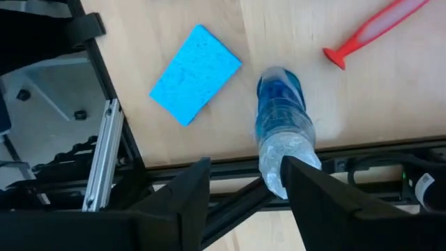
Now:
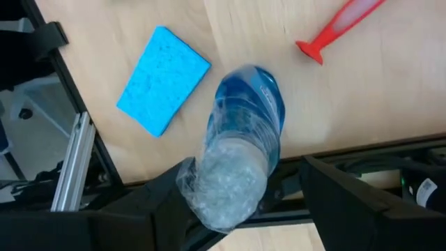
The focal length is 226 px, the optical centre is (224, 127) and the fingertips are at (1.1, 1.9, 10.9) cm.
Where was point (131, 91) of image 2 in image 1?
[165, 82]
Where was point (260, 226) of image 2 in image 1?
[273, 211]
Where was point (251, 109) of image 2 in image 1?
[296, 108]
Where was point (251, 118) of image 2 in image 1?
[298, 116]
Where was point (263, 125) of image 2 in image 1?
[307, 122]
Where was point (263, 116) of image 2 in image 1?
[302, 115]
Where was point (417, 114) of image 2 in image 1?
[419, 118]
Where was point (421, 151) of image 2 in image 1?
[423, 150]
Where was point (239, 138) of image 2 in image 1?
[294, 133]
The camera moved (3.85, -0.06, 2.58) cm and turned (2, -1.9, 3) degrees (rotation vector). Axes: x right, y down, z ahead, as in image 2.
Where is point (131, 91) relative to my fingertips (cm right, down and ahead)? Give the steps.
Match in image 1: (165, 82)
Lens distortion: small
With the camera's turn undone = (165, 82) rotated by (-2, 1.9, -3) degrees = (171, 93)
Disparity in x = 171 - 131 = 40 px
Pixels from centre = 171 - 224 = -53 px
Depth = (focal length * move right - pixels from centre * move ahead) / disparity = (226 * 3.85 - (-53) * 2.58) / 40 = (870.1 - (-136.74)) / 40 = 1006.84 / 40 = 25.2 cm
Right of the camera = (x - centre x) * depth / focal length = (131 - 224) * 25.2 / 226 = -10.4 cm
Down from the camera = (y - centre y) * depth / focal length = (91 - 127) * 25.2 / 226 = -4.0 cm
Offset = (right, down, depth) - fingertips = (-10.4, -4.0, 25.2) - (1.1, 1.9, 10.9) = (-11.5, -5.9, 14.3) cm
Is that point where the fingertips would close? no
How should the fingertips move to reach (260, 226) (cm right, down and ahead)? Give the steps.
Match in image 1: (273, 211)
Lens distortion: small
With the camera's turn undone = (273, 211) rotated by (-2, 1.9, -3) degrees = (286, 218)
Disparity in x = 286 - 260 = 26 px
Pixels from centre = 286 - 224 = 62 px
Depth = (focal length * move right - pixels from centre * move ahead) / disparity = (226 * 3.85 - 62 * 2.58) / 26 = (870.1 - 159.96) / 26 = 710.14 / 26 = 27.3 cm
Right of the camera ≈ 4.4 cm
Down from the camera ≈ 12.1 cm
Offset = (right, down, depth) - fingertips = (4.4, 12.1, 27.3) - (1.1, 1.9, 10.9) = (3.3, 10.2, 16.4) cm
Is that point where the fingertips would close? no
